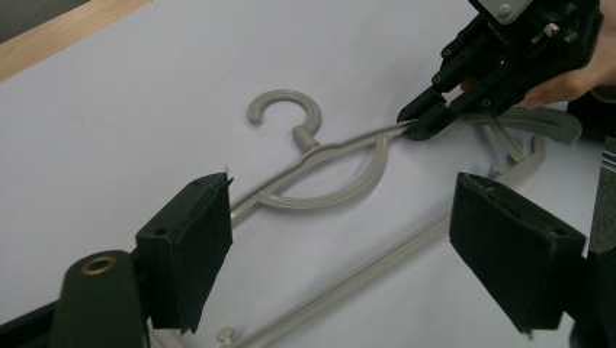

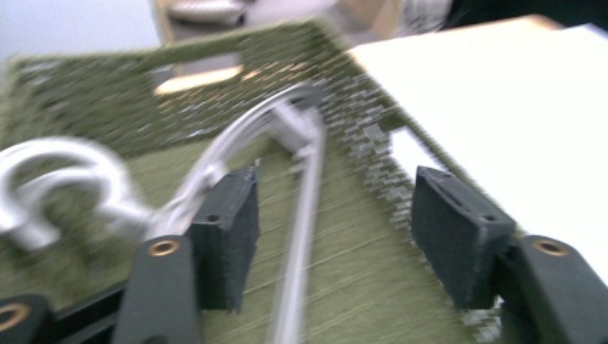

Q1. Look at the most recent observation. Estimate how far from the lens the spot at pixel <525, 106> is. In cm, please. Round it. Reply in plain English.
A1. That's 43 cm.

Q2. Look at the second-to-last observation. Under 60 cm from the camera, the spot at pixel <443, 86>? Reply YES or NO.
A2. YES

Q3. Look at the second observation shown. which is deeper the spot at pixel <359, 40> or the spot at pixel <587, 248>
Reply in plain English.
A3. The spot at pixel <359, 40>, it's more distant.

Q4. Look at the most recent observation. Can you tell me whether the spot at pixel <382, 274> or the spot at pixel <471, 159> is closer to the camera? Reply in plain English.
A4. Should be the spot at pixel <382, 274>.

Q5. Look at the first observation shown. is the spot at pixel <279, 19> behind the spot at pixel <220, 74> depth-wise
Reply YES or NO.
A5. YES

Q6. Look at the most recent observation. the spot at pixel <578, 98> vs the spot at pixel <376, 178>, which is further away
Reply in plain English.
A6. I'd go with the spot at pixel <578, 98>.

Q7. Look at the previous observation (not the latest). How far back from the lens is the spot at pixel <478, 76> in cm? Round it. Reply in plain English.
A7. Looks like 25 cm.

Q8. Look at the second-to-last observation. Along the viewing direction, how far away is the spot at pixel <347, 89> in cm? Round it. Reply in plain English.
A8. About 31 cm.

